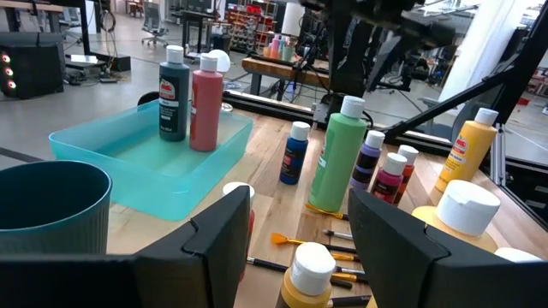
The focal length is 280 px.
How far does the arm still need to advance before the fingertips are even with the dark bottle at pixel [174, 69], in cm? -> 38.6
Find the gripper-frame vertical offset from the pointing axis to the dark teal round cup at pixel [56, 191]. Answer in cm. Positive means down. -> 4.5
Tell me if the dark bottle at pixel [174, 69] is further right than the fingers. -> no
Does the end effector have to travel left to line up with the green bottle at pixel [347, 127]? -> no
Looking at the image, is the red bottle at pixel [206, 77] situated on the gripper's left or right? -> left
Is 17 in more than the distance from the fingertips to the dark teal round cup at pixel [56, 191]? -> yes
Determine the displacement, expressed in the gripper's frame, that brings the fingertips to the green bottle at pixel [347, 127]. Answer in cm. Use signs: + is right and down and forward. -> [7.6, 2.6, 23.4]
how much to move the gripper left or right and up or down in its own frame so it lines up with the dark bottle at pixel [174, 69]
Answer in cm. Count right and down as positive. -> [-18.1, -3.4]
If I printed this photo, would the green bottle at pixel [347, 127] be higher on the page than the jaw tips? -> yes
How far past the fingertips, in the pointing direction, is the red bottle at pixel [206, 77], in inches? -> 14.6
